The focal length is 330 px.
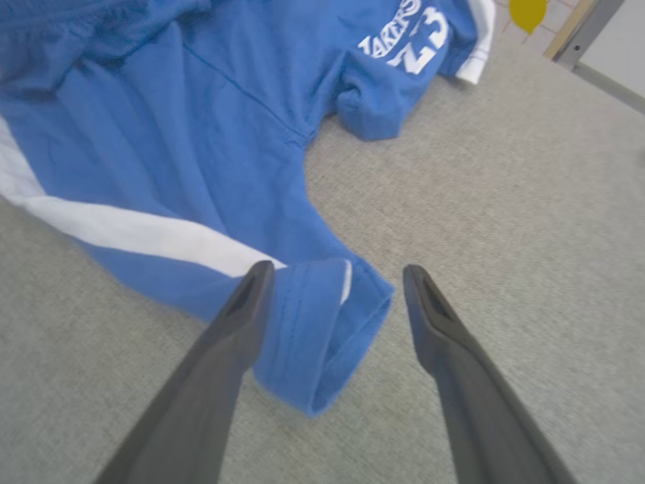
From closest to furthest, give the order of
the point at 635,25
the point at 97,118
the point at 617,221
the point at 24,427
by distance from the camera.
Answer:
the point at 24,427 → the point at 97,118 → the point at 617,221 → the point at 635,25

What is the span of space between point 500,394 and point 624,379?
15.2cm

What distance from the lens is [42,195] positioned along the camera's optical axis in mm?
163

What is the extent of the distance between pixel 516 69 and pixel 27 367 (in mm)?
372

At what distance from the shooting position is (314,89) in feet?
0.631

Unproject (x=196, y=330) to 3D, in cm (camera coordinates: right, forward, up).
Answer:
(-5.7, 15.2, -4.0)

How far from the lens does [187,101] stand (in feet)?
0.643

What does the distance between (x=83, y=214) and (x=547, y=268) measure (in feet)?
0.771

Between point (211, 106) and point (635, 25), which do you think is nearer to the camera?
point (211, 106)

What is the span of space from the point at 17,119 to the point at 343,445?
0.786 ft

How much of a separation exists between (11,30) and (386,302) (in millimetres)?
237

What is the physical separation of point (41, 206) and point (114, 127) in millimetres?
55

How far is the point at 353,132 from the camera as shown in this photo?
0.205 metres

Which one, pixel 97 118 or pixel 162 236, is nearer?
pixel 162 236

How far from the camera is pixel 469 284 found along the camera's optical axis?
0.554 ft

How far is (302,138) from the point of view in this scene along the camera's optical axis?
185 millimetres

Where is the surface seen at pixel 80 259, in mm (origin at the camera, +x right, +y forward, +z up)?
(-119, 163, -8)

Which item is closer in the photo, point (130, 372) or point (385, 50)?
point (130, 372)

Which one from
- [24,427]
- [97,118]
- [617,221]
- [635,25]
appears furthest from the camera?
[635,25]

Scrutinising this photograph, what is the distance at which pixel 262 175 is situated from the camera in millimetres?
178

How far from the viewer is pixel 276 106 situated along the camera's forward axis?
188mm

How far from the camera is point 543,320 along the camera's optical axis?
0.165 meters

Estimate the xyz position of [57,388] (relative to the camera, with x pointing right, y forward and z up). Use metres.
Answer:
(-0.116, 0.143, -0.064)
